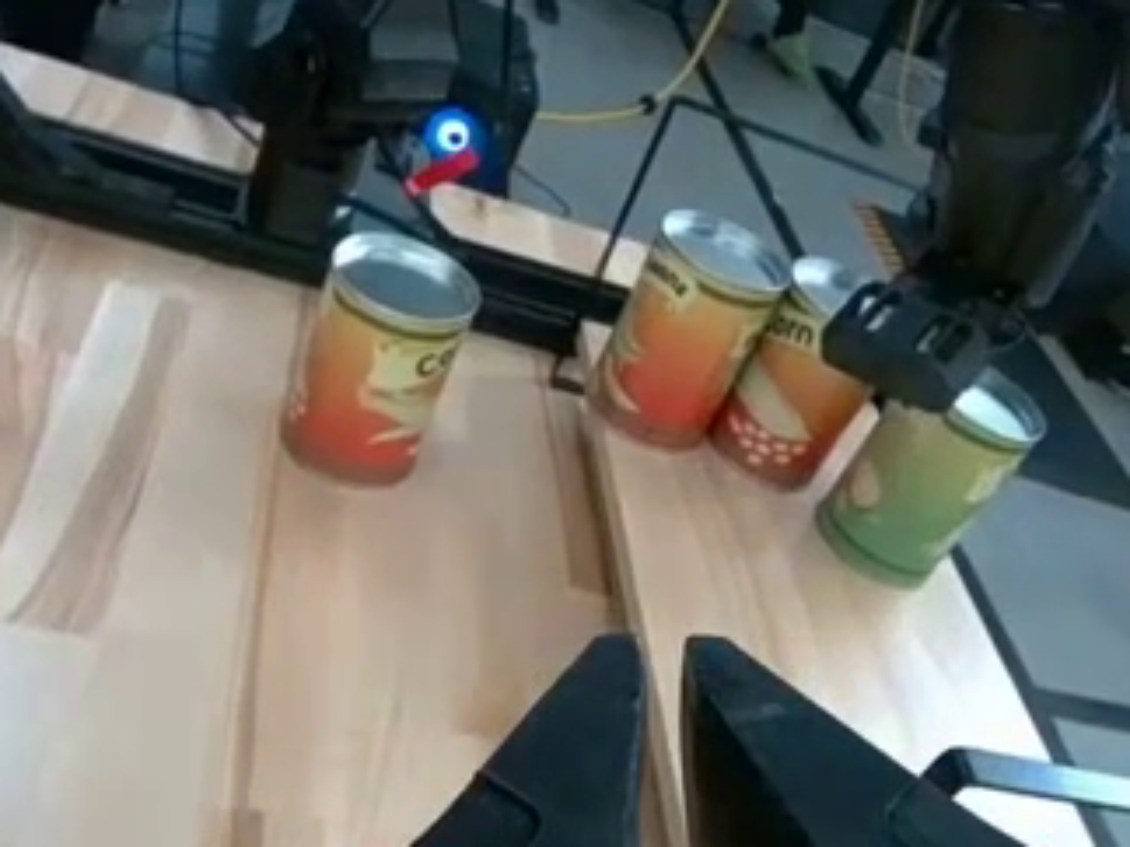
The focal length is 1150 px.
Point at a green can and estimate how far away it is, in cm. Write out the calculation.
Position in the image: (928, 463)
Edges: (851, 562), (999, 376)
Size in the image = sqrt((999 - 851)^2 + (562 - 376)^2) = 238 px
True size ≈ 11.4 cm
Depth = focal length * true size / size in the image = 1150 * 11.4 / 238 = 55.1 cm
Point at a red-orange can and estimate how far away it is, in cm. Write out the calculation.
Position in the image: (400, 299)
Edges: (328, 474), (418, 247)
Size in the image = sqrt((418 - 328)^2 + (474 - 247)^2) = 244 px
True size ≈ 11.2 cm
Depth = focal length * true size / size in the image = 1150 * 11.2 / 244 = 52.8 cm
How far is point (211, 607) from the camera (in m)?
0.45
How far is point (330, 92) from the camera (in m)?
0.58
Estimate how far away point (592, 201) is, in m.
2.90
